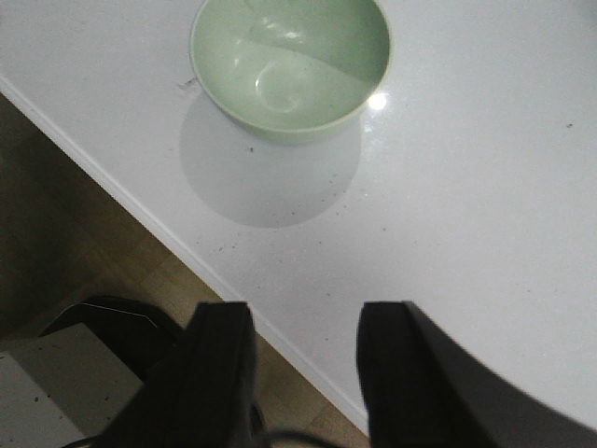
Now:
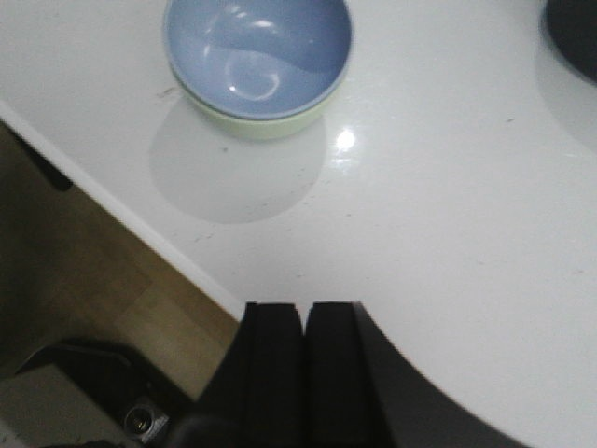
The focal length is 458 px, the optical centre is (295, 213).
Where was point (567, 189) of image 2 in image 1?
out of view
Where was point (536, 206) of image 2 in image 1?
[589, 226]
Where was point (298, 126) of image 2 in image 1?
[331, 133]
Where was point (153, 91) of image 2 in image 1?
[178, 82]
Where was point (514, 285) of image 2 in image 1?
[557, 314]
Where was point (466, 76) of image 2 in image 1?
[523, 71]
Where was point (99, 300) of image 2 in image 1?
[127, 260]
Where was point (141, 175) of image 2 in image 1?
[164, 176]
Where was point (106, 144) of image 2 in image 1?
[129, 140]
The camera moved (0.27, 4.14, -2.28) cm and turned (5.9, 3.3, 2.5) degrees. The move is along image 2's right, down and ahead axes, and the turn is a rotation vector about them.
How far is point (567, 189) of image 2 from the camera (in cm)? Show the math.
In image 1: out of view, so can't triangulate
Estimated depth ≈ 37.8 cm
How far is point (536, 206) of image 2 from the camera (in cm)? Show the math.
In image 1: (589, 226)
Lens distortion: small
With the camera's turn undone = (589, 226) rotated by (-5.9, -3.3, -2.5) degrees = (556, 260)
Shift in y = 260 - 206 = 54 px
Pixels from centre = 260 - 213 = 47 px
Depth = (focal length × move down - pixels from centre × move ahead) / shift = (458 × 4.14 - 47 × (-2.28)) / 54 = (1896.12 - (-107.16)) / 54 = 2003.28 / 54 = 37.1 cm
